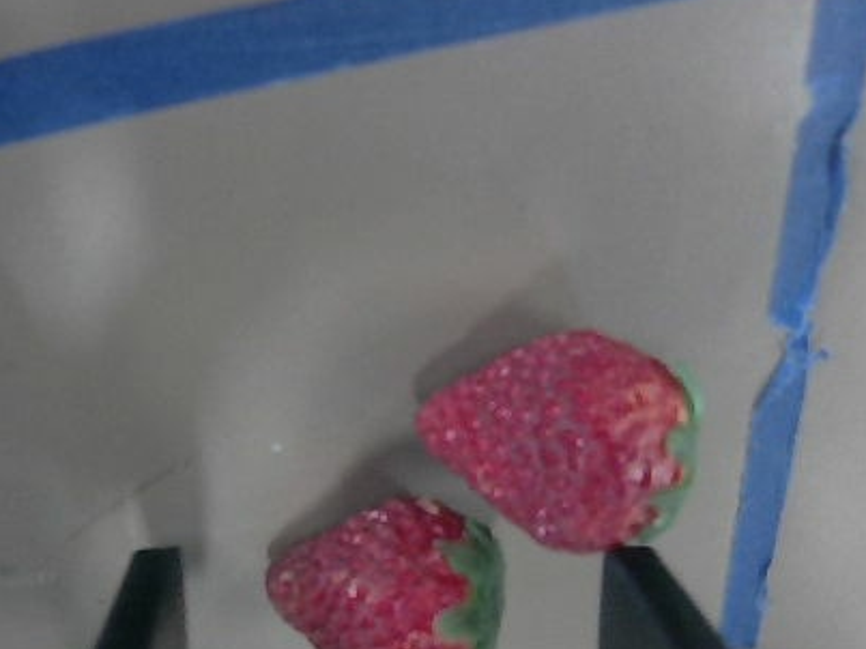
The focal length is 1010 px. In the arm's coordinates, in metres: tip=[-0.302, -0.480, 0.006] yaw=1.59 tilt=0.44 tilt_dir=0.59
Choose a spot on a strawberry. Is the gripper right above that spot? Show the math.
Strawberry: pixel (394, 594)
Where the gripper would land: (394, 593)
Offset right in the picture ≈ -0.004 m
Offset up in the picture ≈ 0.013 m
Picture right, in the arm's axes = (cos(yaw), sin(yaw)) = (cos(1.59), sin(1.59)) = (-0.019, 1.000)
Picture up, in the arm's axes = (-sin(yaw), cos(yaw)) = (-1.000, -0.019)
Move = offset right × picture right + offset up × picture up = -0.004 × (-0.019, 1.000) + 0.013 × (-1.000, -0.019) = (-0.013, -0.004) m
New position = tip + move = (-0.302, -0.480) + (-0.013, -0.004) = (-0.315, -0.484) m
Length of the move = √((-0.013)² + (-0.004)²) = 0.014 m
Lined up (within 0.02 m)? 0.014 < 0.02, so yes
